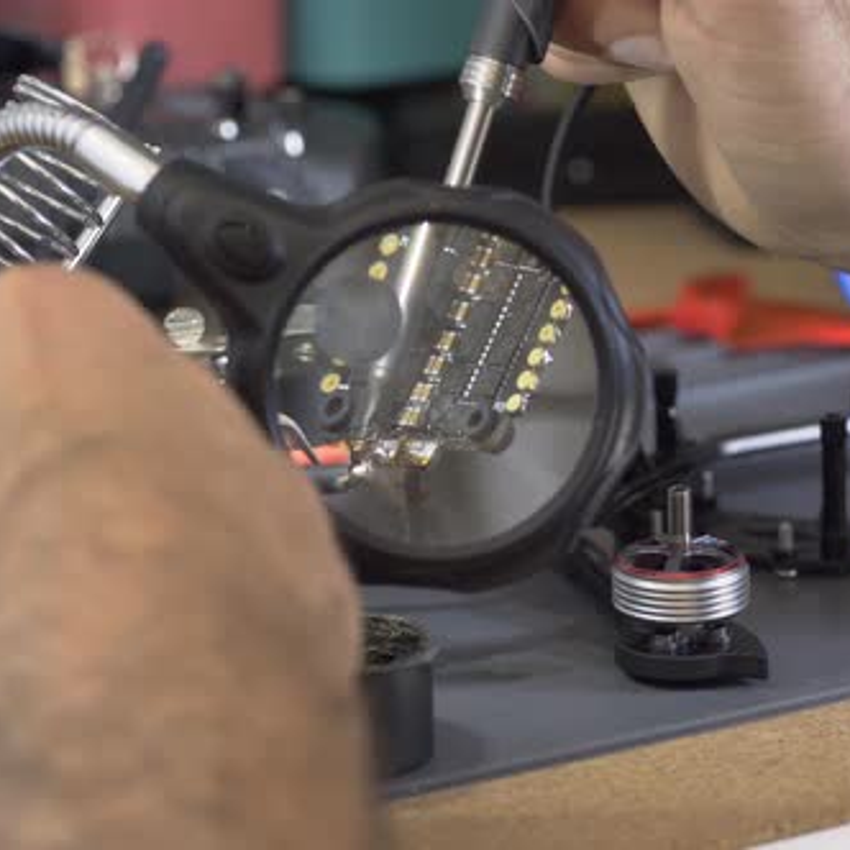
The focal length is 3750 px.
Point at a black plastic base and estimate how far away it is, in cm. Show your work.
Pixel: (400, 695)
Opposite edges: (395, 618), (403, 774)
Size in pixels = √((403 - 395)² + (774 - 618)²) = 156 px
Actual size ≈ 3.1 cm
Distance from the camera = focal length × actual size / size in pixels = 3750 × 3.1 / 156 = 74.5 cm
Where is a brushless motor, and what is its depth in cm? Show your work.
Pixel: (684, 605)
Opposite edges: (669, 492), (702, 682)
Size in pixels = √((702 - 669)² + (682 - 492)²) = 193 px
Actual size ≈ 4.1 cm
Distance from the camera = focal length × actual size / size in pixels = 3750 × 4.1 / 193 = 79.7 cm
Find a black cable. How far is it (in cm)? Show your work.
Pixel: (561, 144)
Opposite edges: (544, 206), (587, 85)
Size in pixels = √((587 - 544)² + (206 - 85)²) = 128 px
Actual size ≈ 3.5 cm
Distance from the camera = focal length × actual size / size in pixels = 3750 × 3.5 / 128 = 102.5 cm
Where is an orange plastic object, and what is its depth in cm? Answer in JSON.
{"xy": [759, 321], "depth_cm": 114.2}
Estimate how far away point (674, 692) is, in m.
0.797
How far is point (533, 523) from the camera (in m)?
0.749
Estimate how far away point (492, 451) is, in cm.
76.9
